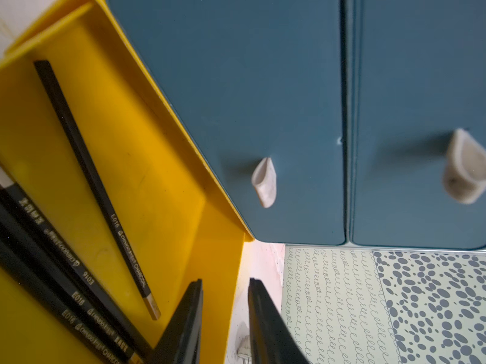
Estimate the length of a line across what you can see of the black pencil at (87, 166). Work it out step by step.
Physical size: about 17.5 cm
Edge pixels: (40, 60), (156, 319)
Apparent size = sqrt((156 - 40)^2 + (319 - 60)^2) = 284 px
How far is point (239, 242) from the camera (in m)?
0.192
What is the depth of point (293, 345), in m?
0.060
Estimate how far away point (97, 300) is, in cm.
12.1
